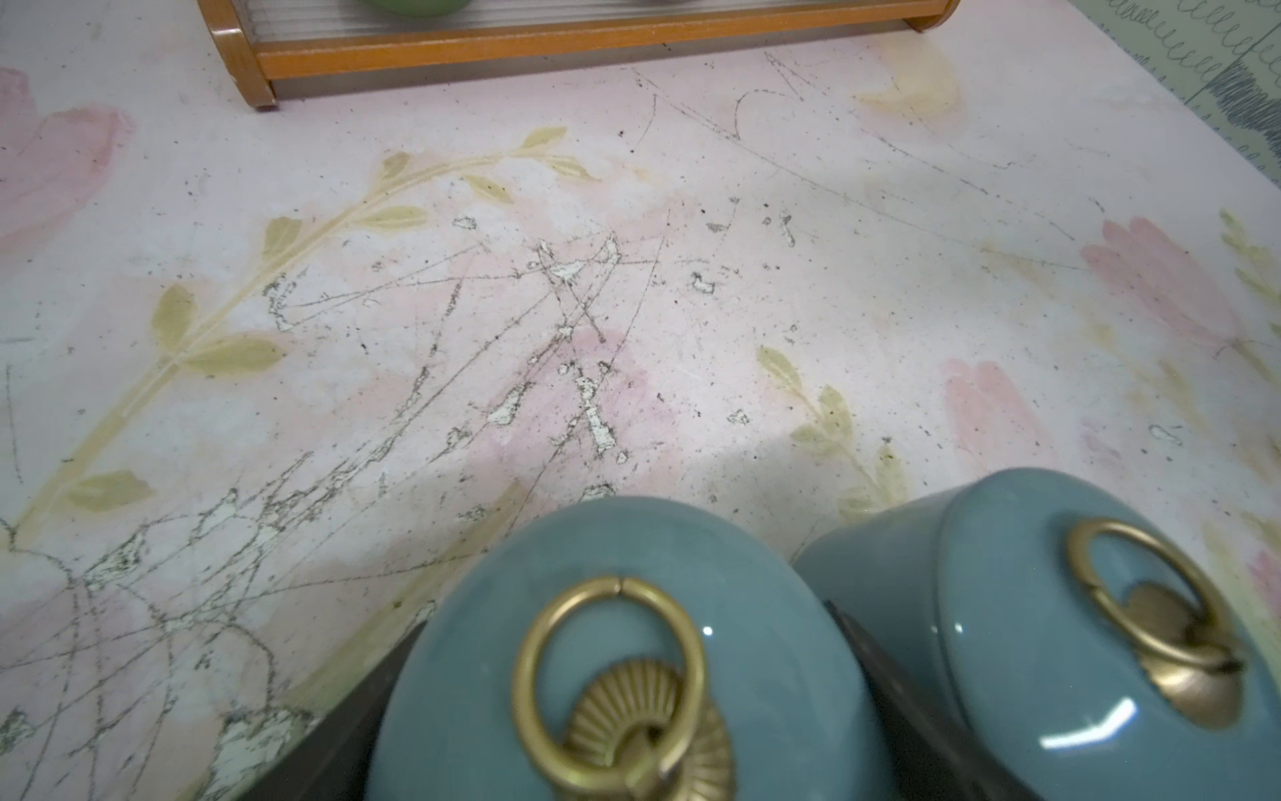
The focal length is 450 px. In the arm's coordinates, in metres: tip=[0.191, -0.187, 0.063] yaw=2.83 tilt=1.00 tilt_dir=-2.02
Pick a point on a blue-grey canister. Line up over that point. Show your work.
Blue-grey canister: at (749, 623)
Going straight down, the gripper lands at: (632, 643)
Offset right in the image ~ 0.012 m
Offset up in the image ~ 0.002 m
Image right, in the arm's axes = (cos(yaw), sin(yaw)) = (cos(2.83), sin(2.83)) = (-0.952, 0.307)
Image up, in the arm's axes = (-sin(yaw), cos(yaw)) = (-0.307, -0.952)
Move = offset right * image right + offset up * image up = 0.012 * (-0.952, 0.307) + 0.002 * (-0.307, -0.952) = (-0.012, 0.002) m
Target = tip + move = (0.191, -0.187) + (-0.012, 0.002) = (0.179, -0.185) m
Length of the move = sqrt((-0.012)**2 + 0.002**2) = 0.012 m
Lined up already (within 0.02 m)? 0.012 < 0.02, so yes
